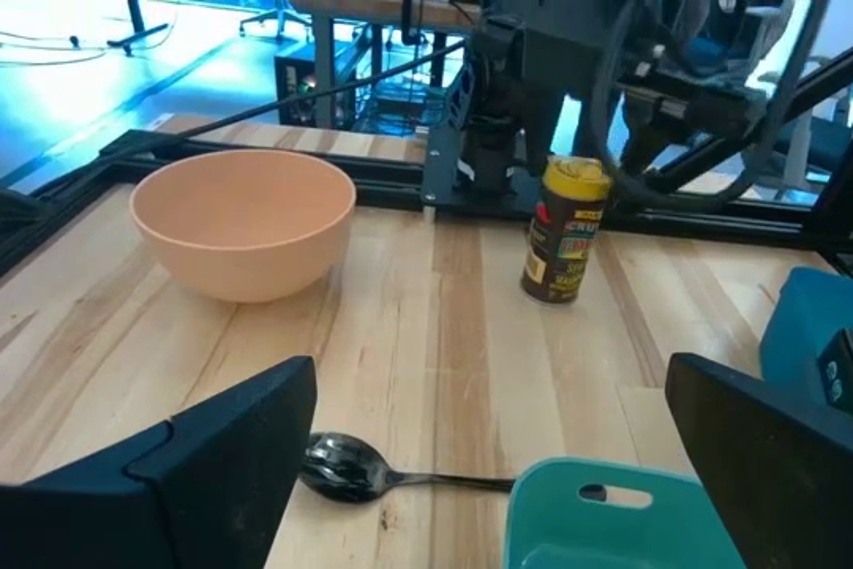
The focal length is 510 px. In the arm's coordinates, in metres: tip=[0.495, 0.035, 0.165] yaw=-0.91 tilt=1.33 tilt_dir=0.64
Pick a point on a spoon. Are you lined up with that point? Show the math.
Spoon: at (346, 473)
Where the gripper would land, going straight down: below the picture
Offset right in the picture: about -0.053 m
Offset up in the picture: about 0.083 m
Picture right, in the arm's axes = (cos(yaw), sin(yaw)) = (cos(-0.91), sin(-0.91)) = (0.614, -0.790)
Picture up, in the arm's axes = (-sin(yaw), cos(yaw)) = (0.790, 0.614)
Move = offset right * picture right + offset up * picture up = -0.053 * (0.614, -0.790) + 0.083 * (0.790, 0.614) = (0.033, 0.093) m
Target = tip + move = (0.495, 0.035) + (0.033, 0.093) = (0.528, 0.128) m
Distance to move = sqrt(0.033^2 + 0.093^2) = 0.099 m
Lined up (within 0.02 m)? 0.099 >= 0.02, so no
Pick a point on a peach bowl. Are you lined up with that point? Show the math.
Peach bowl: at (240, 212)
Where the gripper would land, going straight down: below the picture
Offset right in the picture: about -0.177 m
Offset up in the picture: about 0.301 m
Picture right, in the arm's axes = (cos(yaw), sin(yaw)) = (cos(-0.91), sin(-0.91)) = (0.614, -0.790)
Picture up, in the arm's axes = (-sin(yaw), cos(yaw)) = (0.790, 0.614)
Move = offset right * picture right + offset up * picture up = -0.177 * (0.614, -0.790) + 0.301 * (0.790, 0.614) = (0.129, 0.325) m
Target = tip + move = (0.495, 0.035) + (0.129, 0.325) = (0.624, 0.360) m
Distance to move = sqrt(0.129^2 + 0.325^2) = 0.350 m
Lined up (within 0.02 m)? 0.350 >= 0.02, so no
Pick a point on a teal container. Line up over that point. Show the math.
Teal container: at (574, 531)
Where the gripper would land, going straight down: below the picture
Offset right in the picture: about 0.059 m
Offset up in the picture: about 0.058 m
Picture right, in the arm's axes = (cos(yaw), sin(yaw)) = (cos(-0.91), sin(-0.91)) = (0.614, -0.790)
Picture up, in the arm's axes = (-sin(yaw), cos(yaw)) = (0.790, 0.614)
Move = offset right * picture right + offset up * picture up = 0.059 * (0.614, -0.790) + 0.058 * (0.790, 0.614) = (0.082, -0.011) m
Target = tip + move = (0.495, 0.035) + (0.082, -0.011) = (0.577, 0.024) m
Distance to move = sqrt(0.082^2 + (-0.011)^2) = 0.083 m
Already lined up (within 0.02 m)? 0.083 >= 0.02, so no
